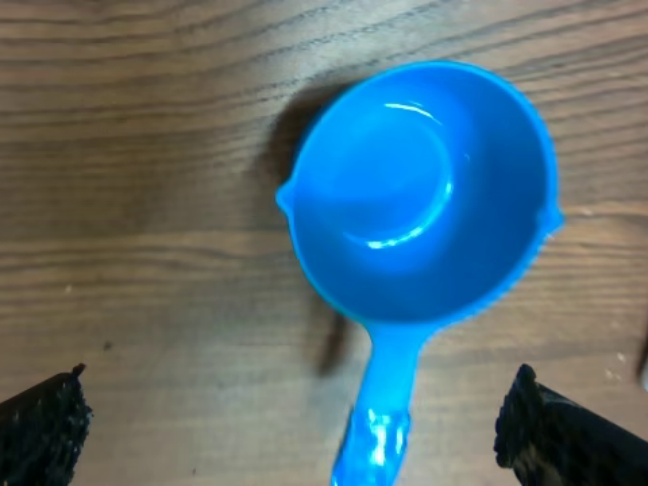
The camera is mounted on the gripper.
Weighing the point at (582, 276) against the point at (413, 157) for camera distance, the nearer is the point at (413, 157).
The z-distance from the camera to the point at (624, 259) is 21 cm.
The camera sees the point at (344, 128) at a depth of 17 cm.
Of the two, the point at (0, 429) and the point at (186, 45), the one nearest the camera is the point at (0, 429).
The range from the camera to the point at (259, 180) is 18 cm.
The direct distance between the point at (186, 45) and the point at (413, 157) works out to 10 cm.
